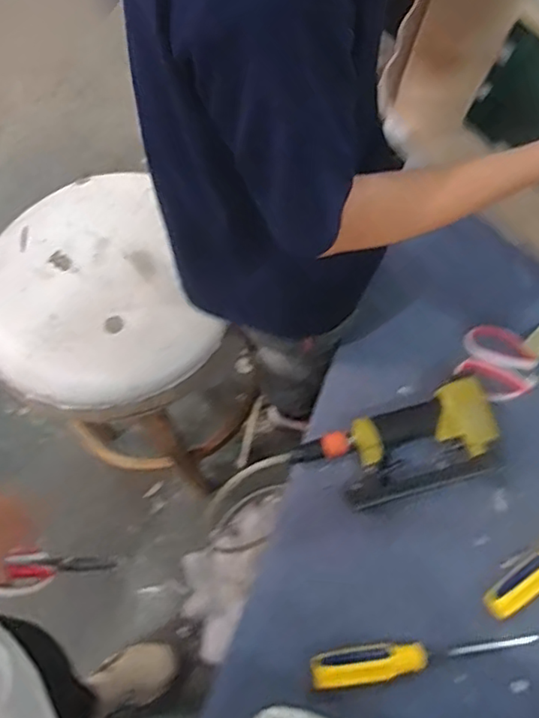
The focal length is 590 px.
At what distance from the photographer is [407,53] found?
0.75 m

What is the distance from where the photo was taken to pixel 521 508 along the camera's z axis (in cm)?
73.6

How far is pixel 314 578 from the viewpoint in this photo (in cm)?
73.0

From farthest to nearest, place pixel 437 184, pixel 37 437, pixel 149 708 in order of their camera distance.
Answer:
1. pixel 37 437
2. pixel 149 708
3. pixel 437 184

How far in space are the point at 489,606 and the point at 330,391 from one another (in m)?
0.31

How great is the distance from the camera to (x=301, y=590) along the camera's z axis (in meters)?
0.72

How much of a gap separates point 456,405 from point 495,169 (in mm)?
346

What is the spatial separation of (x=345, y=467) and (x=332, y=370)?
0.468 feet

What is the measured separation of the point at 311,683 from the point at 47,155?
2026mm

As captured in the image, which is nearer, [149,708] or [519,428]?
[519,428]

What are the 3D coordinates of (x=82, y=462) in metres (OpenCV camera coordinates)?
(-0.493, 0.261, 1.708)

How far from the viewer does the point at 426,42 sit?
2.339 ft

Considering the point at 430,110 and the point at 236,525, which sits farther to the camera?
the point at 236,525

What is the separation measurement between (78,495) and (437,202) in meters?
1.39

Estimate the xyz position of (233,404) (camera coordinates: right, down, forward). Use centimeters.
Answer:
(-9.2, 11.1, 167.8)

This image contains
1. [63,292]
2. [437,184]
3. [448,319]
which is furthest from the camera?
[63,292]

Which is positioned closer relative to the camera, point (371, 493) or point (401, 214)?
point (401, 214)

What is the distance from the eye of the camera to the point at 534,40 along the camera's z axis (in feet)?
2.05

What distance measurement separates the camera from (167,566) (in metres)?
1.60

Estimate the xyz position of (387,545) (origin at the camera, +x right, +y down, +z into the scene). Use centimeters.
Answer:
(14.3, 21.5, 73.3)

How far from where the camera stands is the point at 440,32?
0.68 metres

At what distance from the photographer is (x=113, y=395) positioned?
0.96 meters

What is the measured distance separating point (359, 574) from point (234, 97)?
558mm
